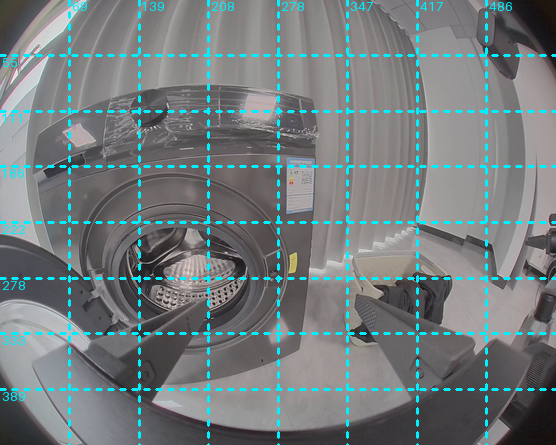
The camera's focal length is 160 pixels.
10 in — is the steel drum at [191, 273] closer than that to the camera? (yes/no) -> No
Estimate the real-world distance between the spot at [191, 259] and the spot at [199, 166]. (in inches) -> 18.0 in
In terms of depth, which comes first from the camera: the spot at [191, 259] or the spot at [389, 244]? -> The spot at [191, 259]
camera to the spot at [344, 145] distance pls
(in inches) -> 33.8 in
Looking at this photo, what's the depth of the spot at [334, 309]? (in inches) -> 29.4 in
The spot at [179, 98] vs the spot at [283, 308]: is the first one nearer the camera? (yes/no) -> Yes
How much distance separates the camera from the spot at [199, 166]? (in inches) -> 8.6 in
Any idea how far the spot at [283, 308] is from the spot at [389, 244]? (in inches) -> 60.3 in
